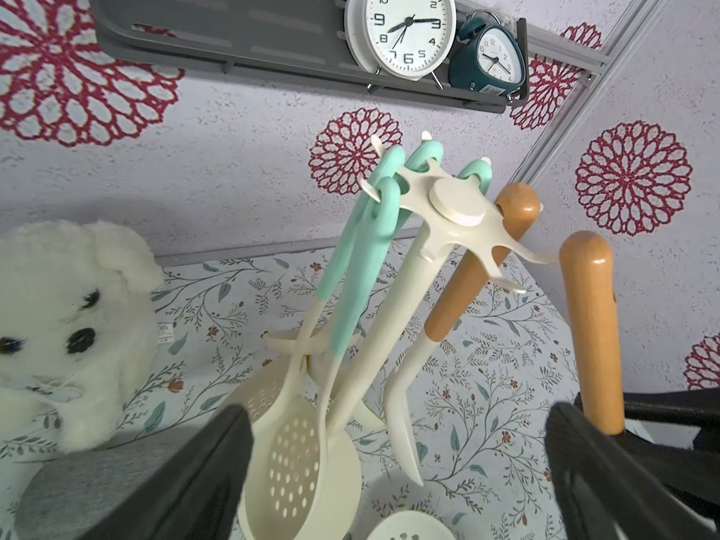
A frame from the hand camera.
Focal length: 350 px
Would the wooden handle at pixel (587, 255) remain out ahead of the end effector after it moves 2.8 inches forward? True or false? false
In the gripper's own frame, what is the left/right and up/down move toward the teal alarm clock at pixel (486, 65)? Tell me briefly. Move the gripper 3.9 inches right and 2.2 inches up.
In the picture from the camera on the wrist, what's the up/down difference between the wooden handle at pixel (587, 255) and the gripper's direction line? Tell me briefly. Target offset 0.7 inches up.
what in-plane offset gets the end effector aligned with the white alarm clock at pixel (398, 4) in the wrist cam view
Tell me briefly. Jog 0.3 inches left and 4.4 inches up.
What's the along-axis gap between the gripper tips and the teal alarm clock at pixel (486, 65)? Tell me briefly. 16.2 inches or so.
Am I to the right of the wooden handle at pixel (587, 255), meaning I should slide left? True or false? false
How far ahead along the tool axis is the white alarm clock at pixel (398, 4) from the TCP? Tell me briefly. About 13.0 inches along the axis.
